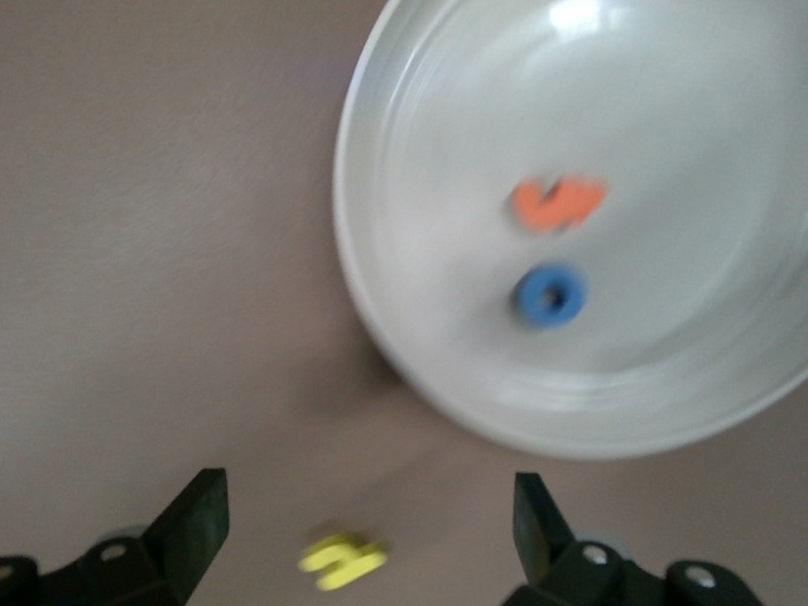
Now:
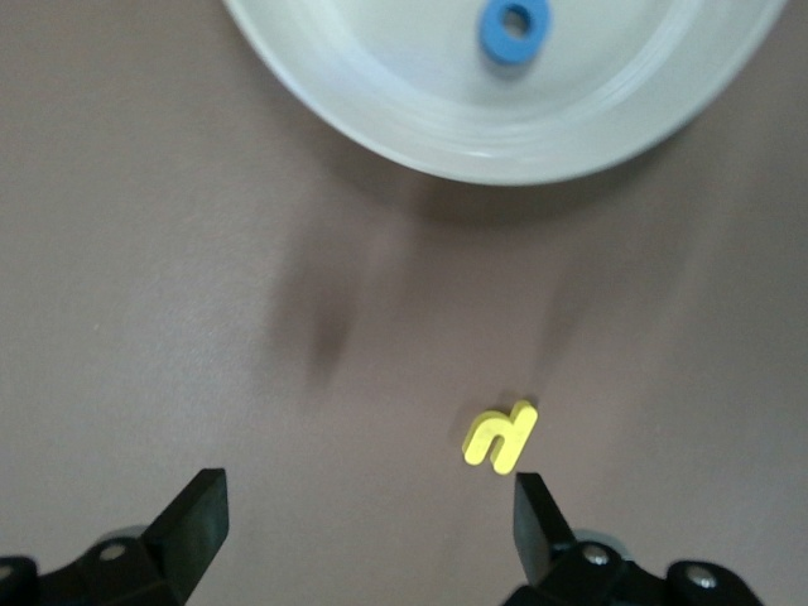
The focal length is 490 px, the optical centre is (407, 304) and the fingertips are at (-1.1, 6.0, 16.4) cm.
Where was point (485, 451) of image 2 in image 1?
[319, 567]
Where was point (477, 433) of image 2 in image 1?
[323, 551]
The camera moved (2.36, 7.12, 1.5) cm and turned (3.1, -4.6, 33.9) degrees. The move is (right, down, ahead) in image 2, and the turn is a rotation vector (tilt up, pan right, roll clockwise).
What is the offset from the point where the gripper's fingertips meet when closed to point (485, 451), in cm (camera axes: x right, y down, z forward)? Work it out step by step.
In image 1: (319, 567)
Lens distortion: small
With the camera's turn undone = (319, 567) rotated by (-3.1, 4.6, -33.9) degrees = (529, 595)
Disparity in y = 595 - 451 = 144 px
Pixels from centre = 595 - 304 = 291 px
Depth = (focal length · move down - pixels from centre · move ahead) / disparity = (490 · 7.12 - 291 · 1.5) / 144 = (3488.8 - 436.5) / 144 = 3052.3 / 144 = 21.2 cm
Right of the camera = (x - centre x) · depth / focal length = (485 - 407) · 21.2 / 490 = 3.4 cm
Down from the camera = (y - centre y) · depth / focal length = (451 - 304) · 21.2 / 490 = 6.4 cm
Offset = (right, down, depth) - fingertips = (3.4, 6.4, 21.2) - (-1.1, 6.0, 16.4) = (4.5, 0.4, 4.8) cm
Is that point where the fingertips would close? no
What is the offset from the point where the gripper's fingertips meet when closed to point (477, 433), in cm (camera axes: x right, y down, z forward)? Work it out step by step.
In image 1: (323, 551)
Lens distortion: small
With the camera's turn undone = (323, 551) rotated by (-3.1, 4.6, -33.9) degrees = (523, 578)
Disparity in y = 578 - 433 = 145 px
Pixels from centre = 578 - 304 = 274 px
Depth = (focal length · move down - pixels from centre · move ahead) / disparity = (490 · 7.12 - 274 · 1.5) / 145 = (3488.8 - 411) / 145 = 3077.8 / 145 = 21.2 cm
Right of the camera = (x - centre x) · depth / focal length = (477 - 407) · 21.2 / 490 = 3.0 cm
Down from the camera = (y - centre y) · depth / focal length = (433 - 304) · 21.2 / 490 = 5.6 cm
Offset = (right, down, depth) - fingertips = (3.0, 5.6, 21.2) - (-1.1, 6.0, 16.4) = (4.1, -0.4, 4.8) cm
Is that point where the fingertips would close? no
